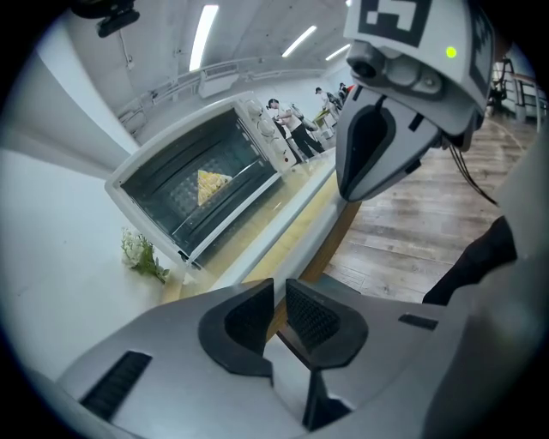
**Tell me the distance from the camera to point [320, 253].
A: 90 mm
B: 133 mm**
B: 133 mm

**Please tell me the depth of point [220, 179] as seen from the camera.
A: 786 mm
B: 486 mm
C: 185 mm
D: 300 mm**
D: 300 mm

**Which is nearer to us in this shot, point [168, 240] or point [220, 220]?
A: point [220, 220]
B: point [168, 240]**
B: point [168, 240]

